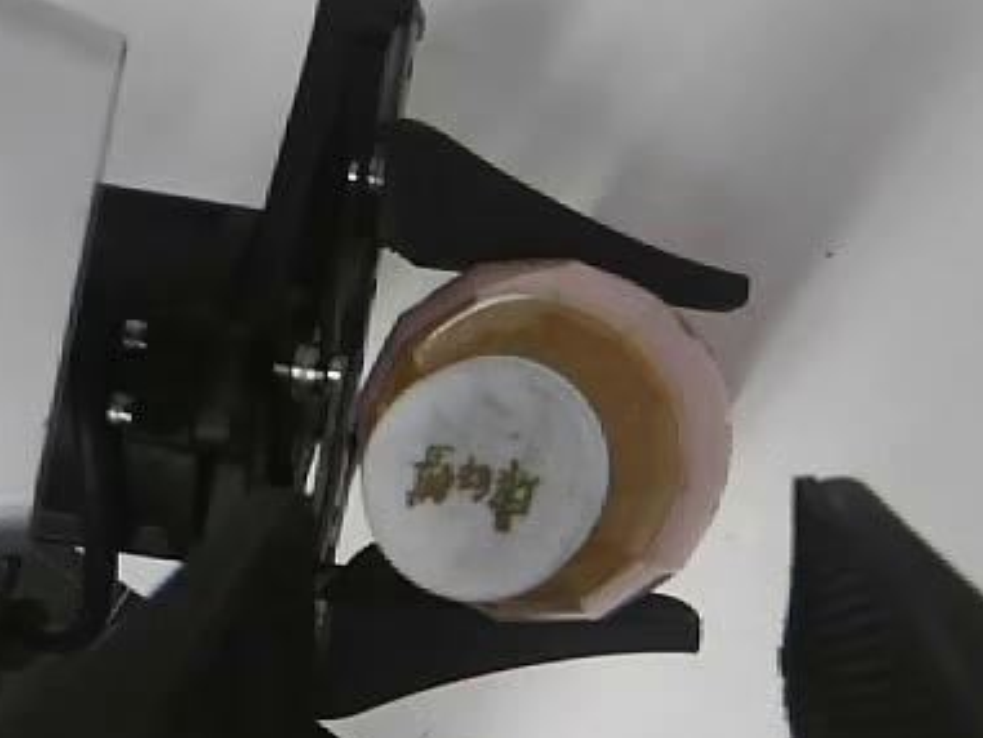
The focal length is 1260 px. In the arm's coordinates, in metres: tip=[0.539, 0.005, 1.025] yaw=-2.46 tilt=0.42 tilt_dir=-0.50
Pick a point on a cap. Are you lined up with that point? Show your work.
Cap: at (488, 478)
Going straight down, the gripper lands at: (600, 500)
Gap right in the picture: about -0.013 m
Gap up in the picture: about 0.003 m
Picture right, in the arm's axes = (cos(yaw), sin(yaw)) = (cos(-2.46), sin(-2.46)) = (-0.777, -0.630)
Picture up, in the arm's axes = (-sin(yaw), cos(yaw)) = (0.630, -0.777)
Move = gap right * picture right + gap up * picture up = -0.013 * (-0.777, -0.630) + 0.003 * (0.630, -0.777) = (0.012, 0.006) m
Goal = tip + move = (0.539, 0.005) + (0.012, 0.006) = (0.551, 0.011) m
Distance to move = sqrt(0.012^2 + 0.006^2) = 0.013 m
Lined up (within 0.02 m)? 0.013 < 0.02, so yes
